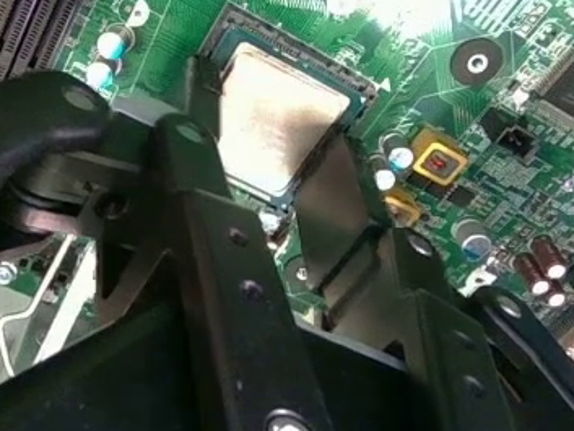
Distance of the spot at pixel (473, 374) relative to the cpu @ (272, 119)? 83 mm
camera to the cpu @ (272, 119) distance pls 156 mm
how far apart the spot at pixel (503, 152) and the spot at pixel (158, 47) 93 mm
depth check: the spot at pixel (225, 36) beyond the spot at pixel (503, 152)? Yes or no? no
